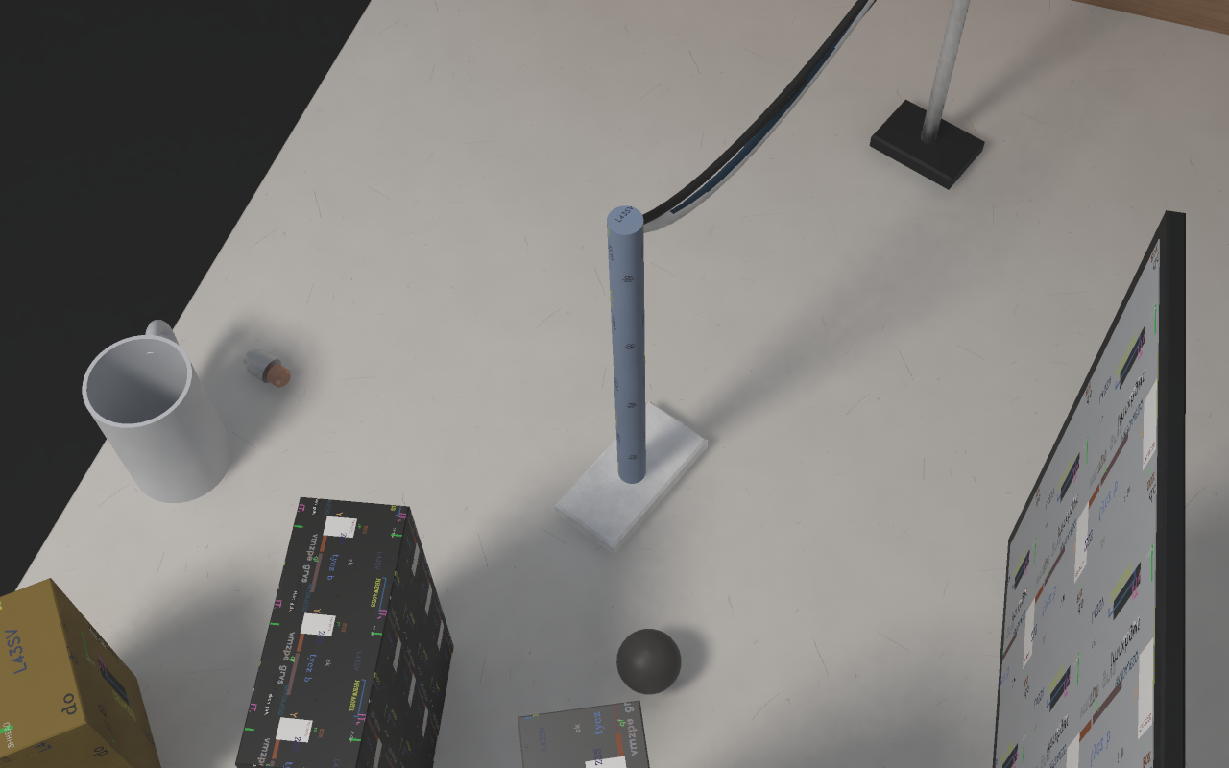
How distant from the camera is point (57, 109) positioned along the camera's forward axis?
208.5 centimetres

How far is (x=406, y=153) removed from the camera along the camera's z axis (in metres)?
1.228

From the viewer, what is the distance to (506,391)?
1103mm

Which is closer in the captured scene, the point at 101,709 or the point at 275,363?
the point at 101,709

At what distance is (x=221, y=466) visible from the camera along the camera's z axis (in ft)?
3.480

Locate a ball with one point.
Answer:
(648, 661)

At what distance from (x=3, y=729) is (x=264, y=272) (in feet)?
1.515

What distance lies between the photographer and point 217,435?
1.044 meters

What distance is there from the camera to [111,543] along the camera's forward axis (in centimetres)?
104.4

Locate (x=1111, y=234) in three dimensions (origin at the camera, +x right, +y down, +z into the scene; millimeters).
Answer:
(396, -119, 1166)

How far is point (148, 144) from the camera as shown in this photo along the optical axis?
6.716ft

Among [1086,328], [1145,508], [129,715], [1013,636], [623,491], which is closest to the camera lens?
[1145,508]

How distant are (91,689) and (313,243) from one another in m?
0.447

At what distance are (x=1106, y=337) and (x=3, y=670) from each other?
0.616 metres

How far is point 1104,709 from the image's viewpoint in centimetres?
57.0

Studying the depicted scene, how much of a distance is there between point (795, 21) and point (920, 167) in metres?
0.198

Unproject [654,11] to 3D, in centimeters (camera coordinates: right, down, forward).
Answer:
(3.6, -33.3, 130.7)

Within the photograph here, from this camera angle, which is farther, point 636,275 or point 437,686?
point 437,686
